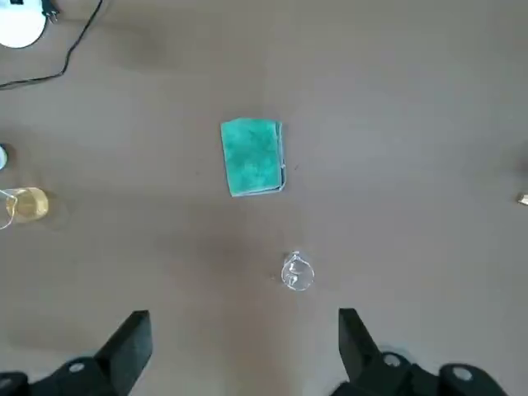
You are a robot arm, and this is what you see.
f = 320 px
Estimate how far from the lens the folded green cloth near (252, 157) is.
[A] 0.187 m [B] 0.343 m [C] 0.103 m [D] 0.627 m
D

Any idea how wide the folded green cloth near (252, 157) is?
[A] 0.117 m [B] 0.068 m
A

